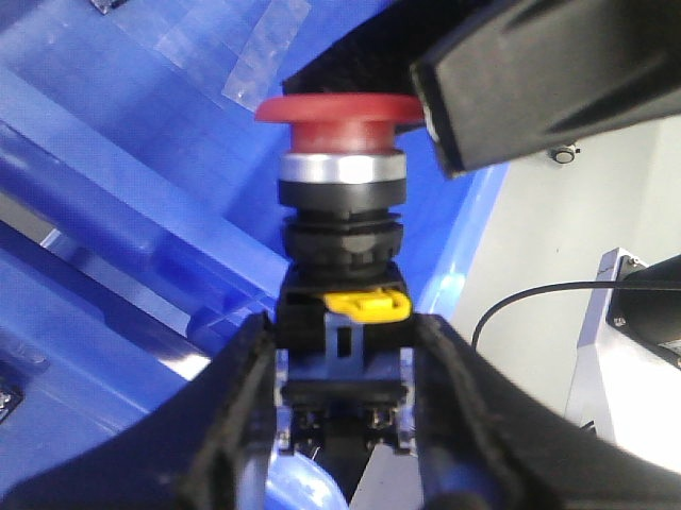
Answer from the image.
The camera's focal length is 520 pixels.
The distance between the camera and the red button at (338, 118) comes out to 0.099 m.
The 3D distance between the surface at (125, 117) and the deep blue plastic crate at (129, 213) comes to 0.192 m.
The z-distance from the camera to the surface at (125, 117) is 0.343 m.
